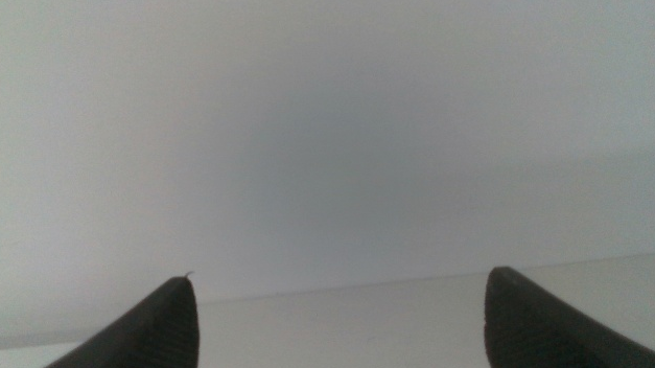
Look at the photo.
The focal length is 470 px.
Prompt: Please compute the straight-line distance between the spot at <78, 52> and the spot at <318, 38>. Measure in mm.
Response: 293 millimeters.

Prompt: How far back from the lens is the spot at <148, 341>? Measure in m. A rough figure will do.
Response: 0.09 meters.

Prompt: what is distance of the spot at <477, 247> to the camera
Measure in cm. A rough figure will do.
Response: 73 centimeters.

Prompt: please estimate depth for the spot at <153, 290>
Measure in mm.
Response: 691 millimeters.

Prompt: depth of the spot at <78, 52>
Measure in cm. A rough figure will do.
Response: 58 centimeters.

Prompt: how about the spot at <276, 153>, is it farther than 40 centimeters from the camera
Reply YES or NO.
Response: YES.

